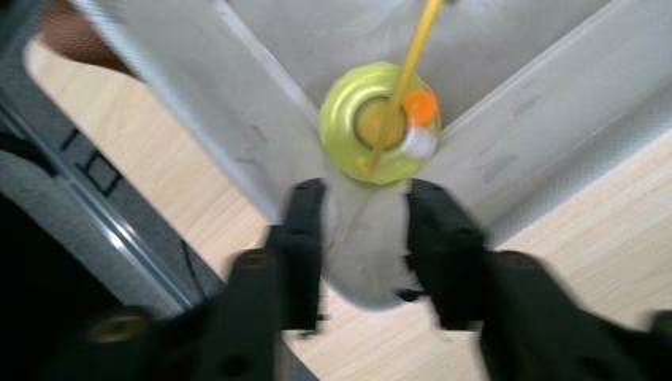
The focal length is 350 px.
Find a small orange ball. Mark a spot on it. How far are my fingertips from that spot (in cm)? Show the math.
Where the fingertips would meet: pixel (365, 213), depth ≈ 11.4 cm
Small orange ball: pixel (420, 105), depth ≈ 22.8 cm
Ahead = object depth - fingertip depth = 22.8 - 11.4 = 11.4 cm
Right of the fingertips ≈ 4.6 cm
Down from the fingertips ≈ -6.4 cm
Total distance = sqrt(ahead^2 + right^2 + down^2) = sqrt(11.4^2 + 4.6^2 + (-6.4)^2) = 13.9 cm
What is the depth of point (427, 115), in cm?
22.9
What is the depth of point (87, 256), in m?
1.14
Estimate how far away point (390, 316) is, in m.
0.34
